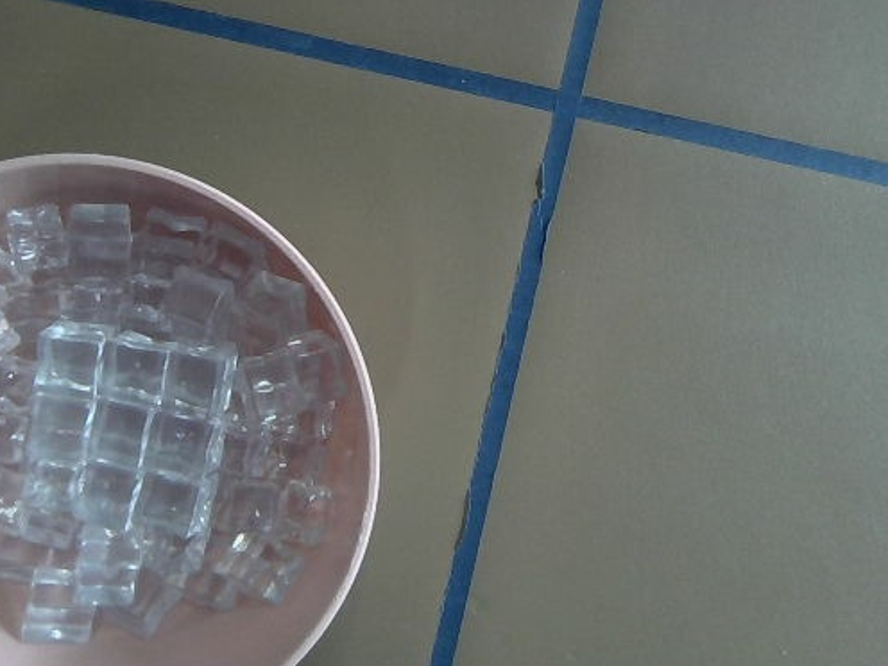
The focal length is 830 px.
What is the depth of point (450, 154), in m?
0.370
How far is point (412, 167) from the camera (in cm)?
36.9
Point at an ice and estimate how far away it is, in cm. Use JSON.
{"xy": [38, 242], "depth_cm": 31.5}
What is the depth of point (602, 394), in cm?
37.4
